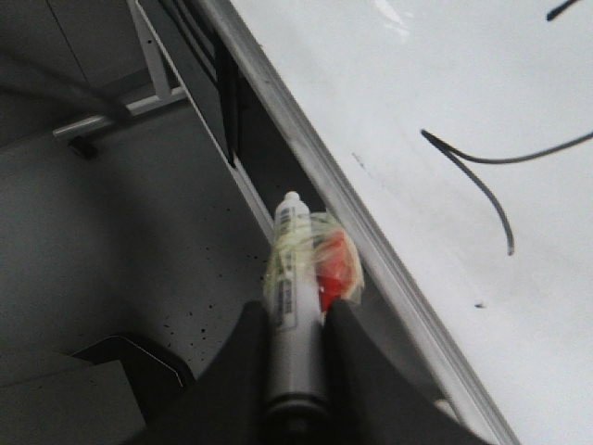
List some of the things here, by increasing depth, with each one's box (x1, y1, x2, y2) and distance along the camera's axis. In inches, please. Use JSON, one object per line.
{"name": "clear plastic bag", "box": [264, 212, 364, 312], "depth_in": 5.5}
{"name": "black cable", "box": [433, 132, 593, 164], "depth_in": 7.8}
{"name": "black cable", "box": [421, 130, 515, 256], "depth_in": 9.1}

